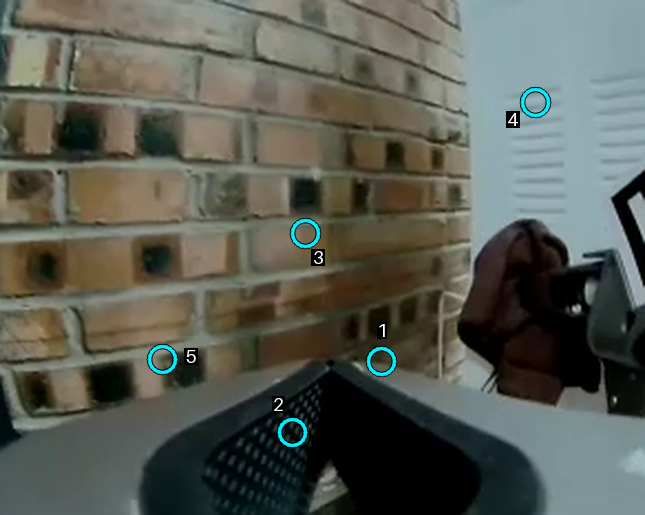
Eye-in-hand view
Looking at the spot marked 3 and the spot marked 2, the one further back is the spot marked 3.
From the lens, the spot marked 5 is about 31.7 cm away.
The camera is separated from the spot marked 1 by 50.2 cm.
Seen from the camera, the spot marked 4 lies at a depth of 25.4 cm.
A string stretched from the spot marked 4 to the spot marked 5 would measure 43.5 cm.
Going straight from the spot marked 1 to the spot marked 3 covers 24.1 cm.
